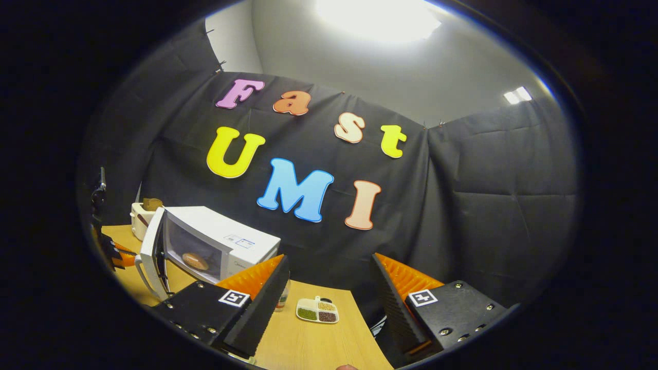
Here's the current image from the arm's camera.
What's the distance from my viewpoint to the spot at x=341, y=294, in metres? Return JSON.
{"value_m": 0.621}
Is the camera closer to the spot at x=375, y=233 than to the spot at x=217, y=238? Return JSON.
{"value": false}
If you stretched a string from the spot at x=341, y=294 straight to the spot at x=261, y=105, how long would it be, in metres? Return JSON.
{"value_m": 1.280}
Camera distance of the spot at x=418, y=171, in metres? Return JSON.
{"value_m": 0.856}
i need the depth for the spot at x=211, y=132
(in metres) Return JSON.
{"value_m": 0.782}
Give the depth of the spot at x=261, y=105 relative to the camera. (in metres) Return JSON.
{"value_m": 0.862}
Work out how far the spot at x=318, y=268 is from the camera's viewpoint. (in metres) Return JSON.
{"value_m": 0.775}
